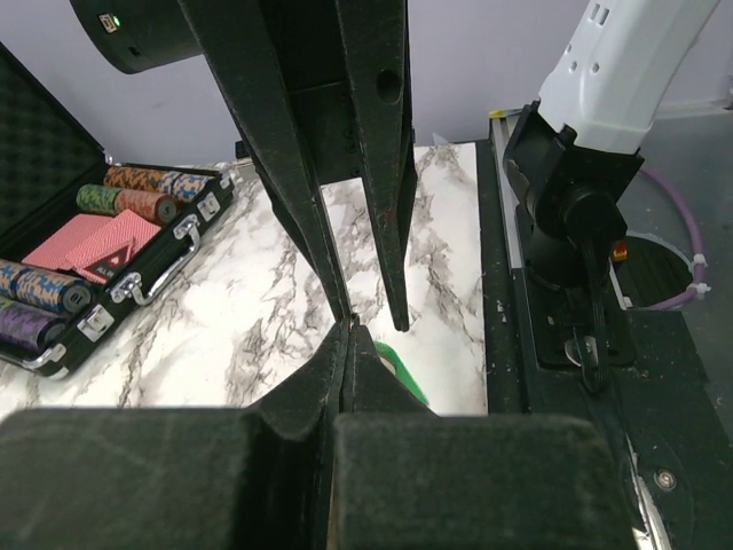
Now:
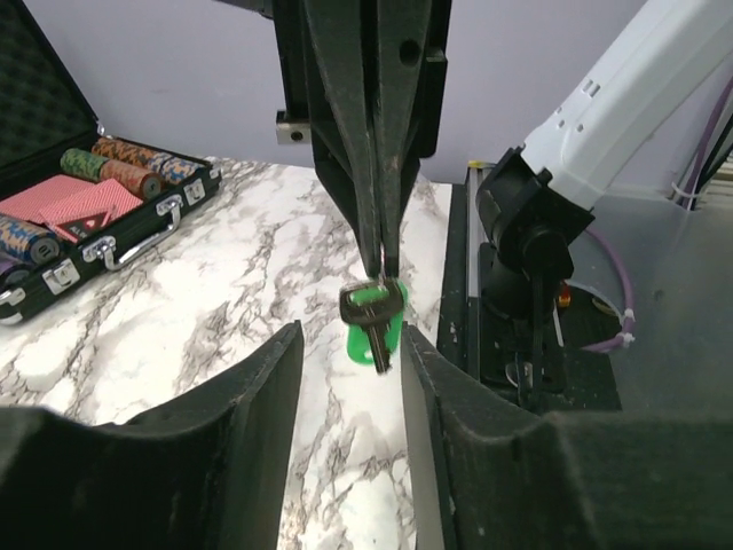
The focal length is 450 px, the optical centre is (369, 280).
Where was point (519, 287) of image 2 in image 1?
[567, 254]
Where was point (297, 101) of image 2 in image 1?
moved
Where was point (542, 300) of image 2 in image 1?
[596, 268]
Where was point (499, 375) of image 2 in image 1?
[559, 355]
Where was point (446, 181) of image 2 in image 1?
[467, 140]
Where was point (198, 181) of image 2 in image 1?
[210, 195]
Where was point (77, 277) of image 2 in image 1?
[111, 320]
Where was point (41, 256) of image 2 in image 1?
[75, 304]
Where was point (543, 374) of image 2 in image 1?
[608, 347]
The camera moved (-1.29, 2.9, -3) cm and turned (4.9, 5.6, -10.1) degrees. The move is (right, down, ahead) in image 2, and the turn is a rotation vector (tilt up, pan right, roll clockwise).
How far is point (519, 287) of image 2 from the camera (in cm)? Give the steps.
Same point in image 1: (567, 254)
Lens distortion: small
Corrected for the turn = (567, 254) rotated by (-4.9, -5.6, 10.1) degrees = (515, 323)
Parallax in y = 323 - 287 = 36 px
Pixels from centre = 323 - 280 = 43 px
Depth = (focal length * move down - pixels from centre * move ahead) / parallax = (450 * 2.9 - 43 * (-3)) / 36 = (1305 - (-129)) / 36 = 1434 / 36 = 39.8 cm
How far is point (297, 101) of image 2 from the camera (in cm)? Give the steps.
Same point in image 1: it moved, so can't triangulate
Estimated depth ~ 20.6 cm
